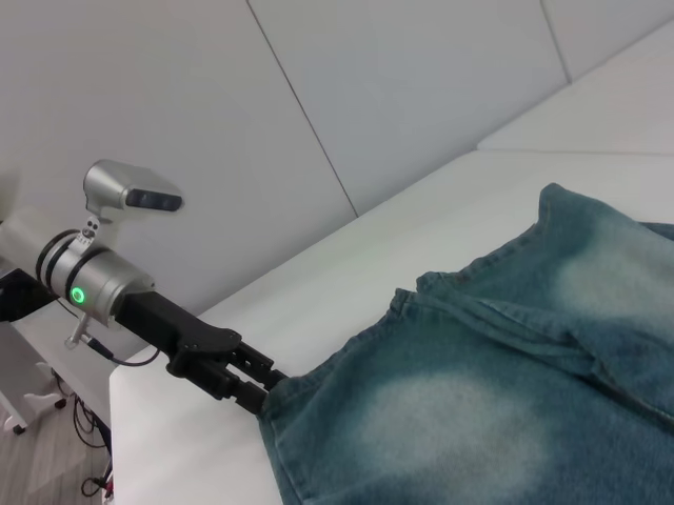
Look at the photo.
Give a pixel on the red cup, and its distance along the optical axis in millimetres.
I can't tell, because I don't see any red cup.
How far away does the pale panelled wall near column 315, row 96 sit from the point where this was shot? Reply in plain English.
The pale panelled wall near column 315, row 96 sits about 880 mm away.
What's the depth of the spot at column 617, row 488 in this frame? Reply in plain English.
Roughly 311 mm.
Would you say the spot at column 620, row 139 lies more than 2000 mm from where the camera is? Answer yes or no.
No.
